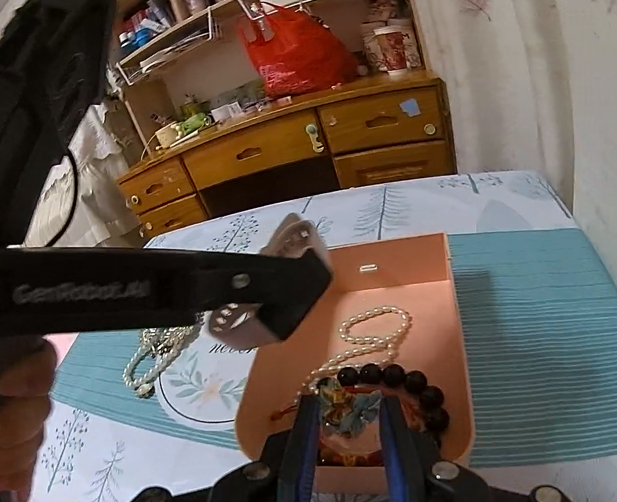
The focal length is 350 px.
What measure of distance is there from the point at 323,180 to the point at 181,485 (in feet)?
3.36

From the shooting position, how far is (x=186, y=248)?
517 millimetres

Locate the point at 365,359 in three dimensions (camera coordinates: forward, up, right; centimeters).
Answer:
(23.3, -7.6, 4.0)

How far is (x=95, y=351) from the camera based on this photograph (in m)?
0.38

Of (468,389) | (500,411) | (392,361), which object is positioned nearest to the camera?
(468,389)

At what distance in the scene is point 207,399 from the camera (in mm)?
254

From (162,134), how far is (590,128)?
1.31 m

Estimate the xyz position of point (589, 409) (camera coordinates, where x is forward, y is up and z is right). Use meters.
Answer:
(0.138, -0.088, 0.168)

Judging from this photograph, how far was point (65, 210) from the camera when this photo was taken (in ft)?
4.06

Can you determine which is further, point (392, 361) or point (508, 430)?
point (392, 361)

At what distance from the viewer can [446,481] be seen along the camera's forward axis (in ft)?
0.20

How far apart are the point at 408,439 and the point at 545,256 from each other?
0.26 meters

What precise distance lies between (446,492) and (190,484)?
0.681 feet

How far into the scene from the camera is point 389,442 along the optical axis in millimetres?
85

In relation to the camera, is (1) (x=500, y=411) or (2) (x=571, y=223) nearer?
(1) (x=500, y=411)

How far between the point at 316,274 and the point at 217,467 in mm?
160

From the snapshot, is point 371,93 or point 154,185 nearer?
point 371,93

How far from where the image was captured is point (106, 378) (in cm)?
32.6

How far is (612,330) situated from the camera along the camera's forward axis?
17.1 cm

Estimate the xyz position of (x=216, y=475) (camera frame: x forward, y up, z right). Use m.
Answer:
(0.193, -0.148, -0.068)

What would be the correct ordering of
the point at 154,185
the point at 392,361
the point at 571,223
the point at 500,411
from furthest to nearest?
the point at 154,185, the point at 571,223, the point at 392,361, the point at 500,411

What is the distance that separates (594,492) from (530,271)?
0.19 meters

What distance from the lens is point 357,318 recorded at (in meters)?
0.27
